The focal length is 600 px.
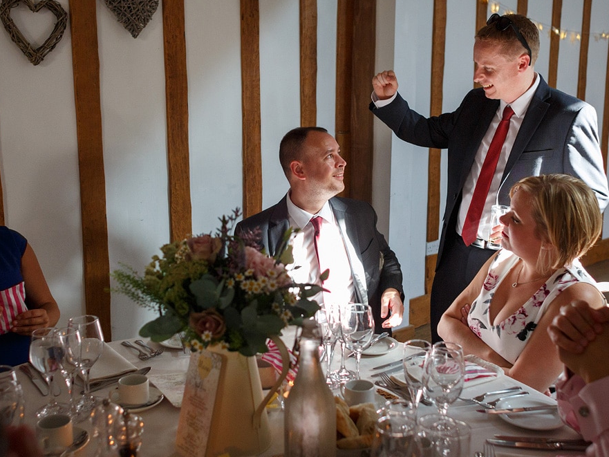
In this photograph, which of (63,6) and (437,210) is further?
(437,210)

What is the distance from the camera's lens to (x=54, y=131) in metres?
2.82

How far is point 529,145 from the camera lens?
289 centimetres

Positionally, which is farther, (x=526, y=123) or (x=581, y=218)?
(x=526, y=123)

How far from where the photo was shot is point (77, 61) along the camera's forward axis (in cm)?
283

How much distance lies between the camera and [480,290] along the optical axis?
7.46ft

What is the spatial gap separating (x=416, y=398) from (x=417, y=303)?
3.03 metres

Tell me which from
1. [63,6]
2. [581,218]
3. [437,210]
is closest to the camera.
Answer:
[581,218]

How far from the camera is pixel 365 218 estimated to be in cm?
288

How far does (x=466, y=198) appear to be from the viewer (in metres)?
3.11

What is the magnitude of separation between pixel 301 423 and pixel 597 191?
2.16 meters

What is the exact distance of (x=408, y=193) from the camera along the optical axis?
13.4 ft

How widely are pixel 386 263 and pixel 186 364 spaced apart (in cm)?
126

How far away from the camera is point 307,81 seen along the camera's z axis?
372 cm

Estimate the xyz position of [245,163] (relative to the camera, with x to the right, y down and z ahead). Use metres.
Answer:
(-0.35, -0.38, 3.52)

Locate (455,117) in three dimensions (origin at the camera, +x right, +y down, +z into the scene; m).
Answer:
(0.80, -0.59, 3.25)

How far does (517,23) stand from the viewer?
2.83m

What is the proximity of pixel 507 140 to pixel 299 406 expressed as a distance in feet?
7.24

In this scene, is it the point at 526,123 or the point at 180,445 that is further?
the point at 526,123

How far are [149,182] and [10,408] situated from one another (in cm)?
201

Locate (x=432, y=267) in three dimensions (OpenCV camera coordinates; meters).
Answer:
(0.94, 0.29, 4.51)

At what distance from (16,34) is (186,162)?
1055 mm

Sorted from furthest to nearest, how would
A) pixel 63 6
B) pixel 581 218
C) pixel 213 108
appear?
pixel 213 108
pixel 63 6
pixel 581 218
